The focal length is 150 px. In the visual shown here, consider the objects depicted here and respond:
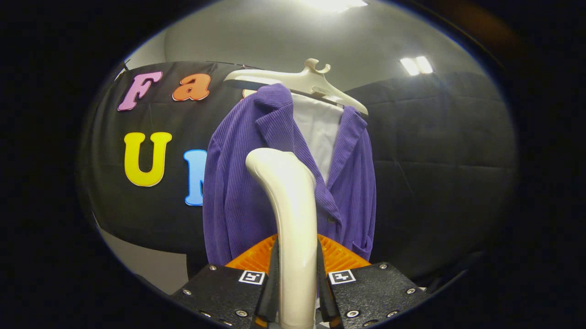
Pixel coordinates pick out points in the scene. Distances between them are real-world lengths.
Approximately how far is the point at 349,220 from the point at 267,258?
0.763ft

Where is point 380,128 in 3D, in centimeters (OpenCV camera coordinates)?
(48.0, -27.8, 73.9)

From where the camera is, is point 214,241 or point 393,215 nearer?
point 214,241

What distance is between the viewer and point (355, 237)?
0.293 metres

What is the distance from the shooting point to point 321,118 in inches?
11.01

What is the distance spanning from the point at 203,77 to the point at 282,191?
36.89 inches

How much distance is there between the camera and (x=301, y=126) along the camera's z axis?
10.14 inches

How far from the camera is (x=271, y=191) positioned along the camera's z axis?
126 millimetres

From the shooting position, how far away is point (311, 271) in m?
0.088

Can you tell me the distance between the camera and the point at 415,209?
519 millimetres

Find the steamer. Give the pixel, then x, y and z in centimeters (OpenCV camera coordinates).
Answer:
[293, 219], at (-0.3, 4.4, 11.3)

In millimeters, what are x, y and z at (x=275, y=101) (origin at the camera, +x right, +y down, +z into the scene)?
(-33, -122, 208)

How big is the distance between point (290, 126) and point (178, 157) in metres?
0.645

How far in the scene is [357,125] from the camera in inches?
11.57

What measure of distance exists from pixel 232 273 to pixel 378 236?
84.2 cm

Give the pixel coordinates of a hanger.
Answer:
[302, 82]

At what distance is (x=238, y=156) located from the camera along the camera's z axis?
0.195 m

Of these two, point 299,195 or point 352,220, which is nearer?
point 299,195

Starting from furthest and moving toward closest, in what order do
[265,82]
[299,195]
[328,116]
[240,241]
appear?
[328,116] → [265,82] → [240,241] → [299,195]
